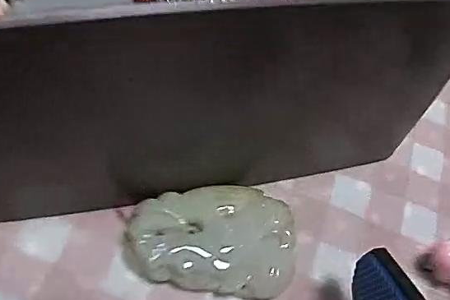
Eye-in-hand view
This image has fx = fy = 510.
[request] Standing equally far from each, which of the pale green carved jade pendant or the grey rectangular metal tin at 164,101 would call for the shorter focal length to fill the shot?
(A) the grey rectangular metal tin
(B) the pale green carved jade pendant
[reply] (A) the grey rectangular metal tin
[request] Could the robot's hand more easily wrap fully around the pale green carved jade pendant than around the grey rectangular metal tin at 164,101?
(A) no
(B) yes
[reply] (B) yes
